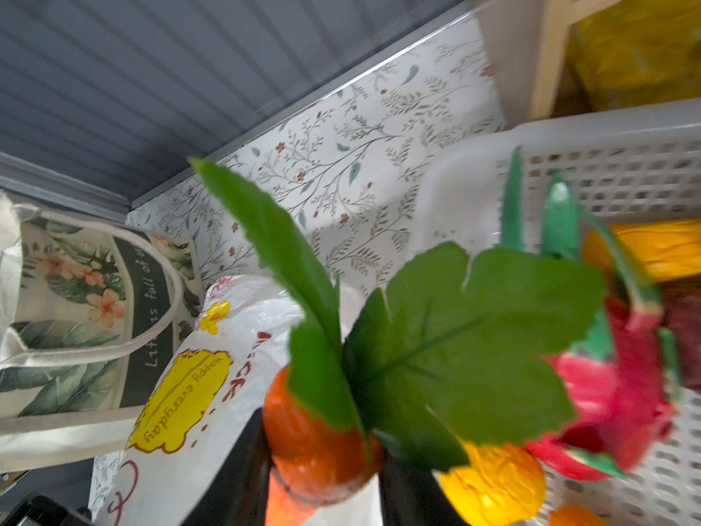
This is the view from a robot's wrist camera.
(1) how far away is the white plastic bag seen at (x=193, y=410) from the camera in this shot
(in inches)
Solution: Approx. 9.2 in
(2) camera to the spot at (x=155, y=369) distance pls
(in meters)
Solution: Approx. 0.351 m
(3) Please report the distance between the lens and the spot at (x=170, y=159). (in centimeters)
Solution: Approx. 60.1 cm
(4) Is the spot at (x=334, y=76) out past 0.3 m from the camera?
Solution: Yes
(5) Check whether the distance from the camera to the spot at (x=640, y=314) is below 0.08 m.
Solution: No
